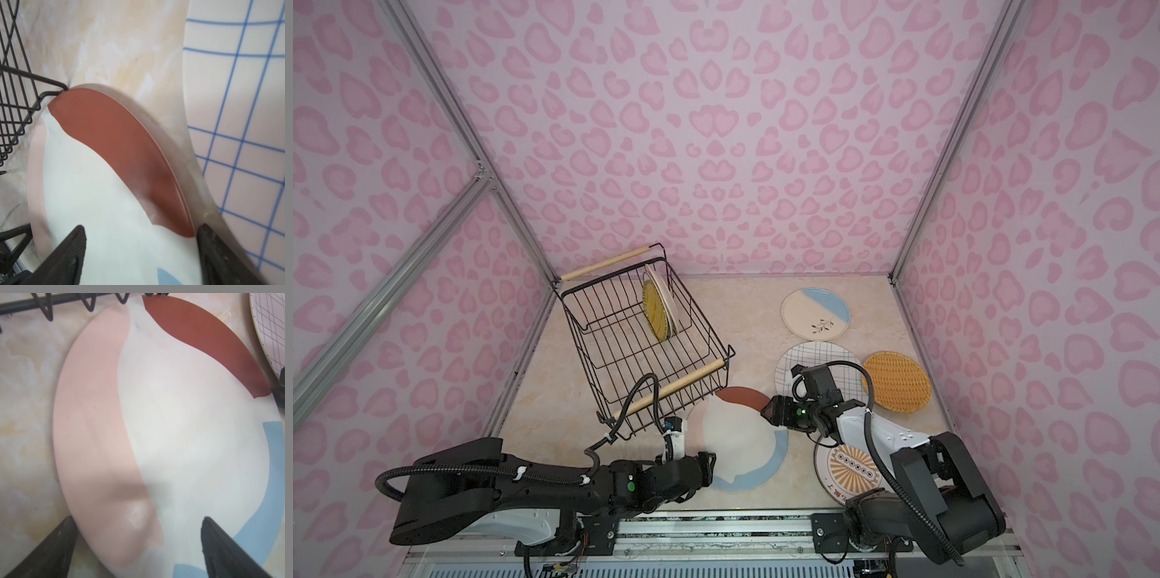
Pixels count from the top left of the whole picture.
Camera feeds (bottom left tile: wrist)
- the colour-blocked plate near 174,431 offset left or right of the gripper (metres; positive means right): 0.03
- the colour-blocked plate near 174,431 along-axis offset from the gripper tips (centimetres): 6
